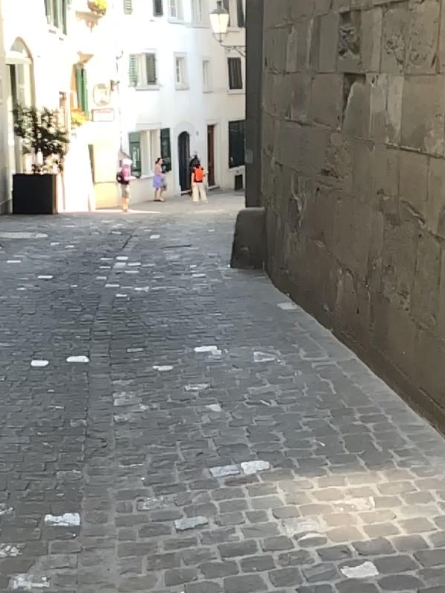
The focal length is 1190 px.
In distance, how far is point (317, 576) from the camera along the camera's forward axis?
315 cm

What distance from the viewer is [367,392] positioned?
4.91m

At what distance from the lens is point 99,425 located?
4646mm

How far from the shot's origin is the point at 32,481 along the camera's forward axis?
4004 millimetres

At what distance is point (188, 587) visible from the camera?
3146 millimetres

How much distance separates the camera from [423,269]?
4.51m
